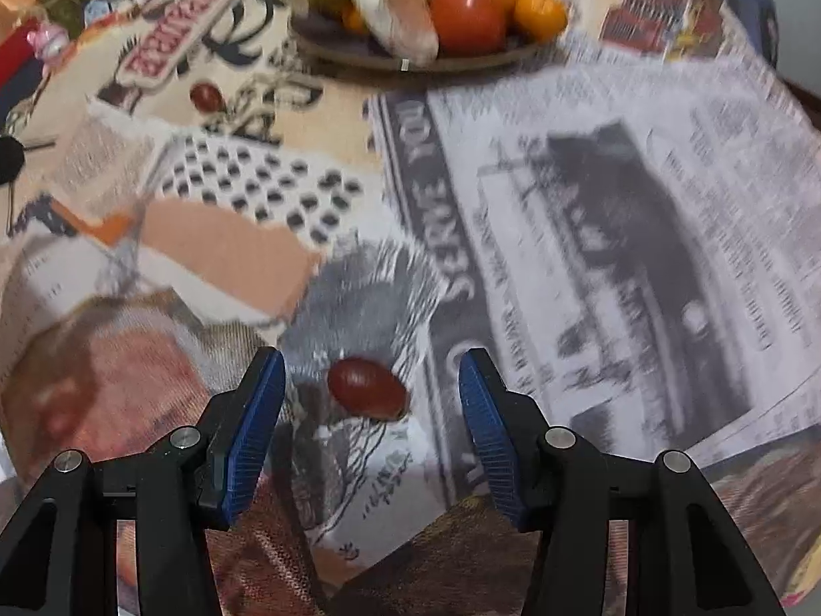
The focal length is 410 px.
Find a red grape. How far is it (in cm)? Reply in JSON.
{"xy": [366, 388], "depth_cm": 13.3}
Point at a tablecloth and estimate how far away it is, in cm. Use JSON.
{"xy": [615, 189], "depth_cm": 17.3}
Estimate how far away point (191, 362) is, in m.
0.148
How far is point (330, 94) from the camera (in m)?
0.237
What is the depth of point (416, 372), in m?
0.146
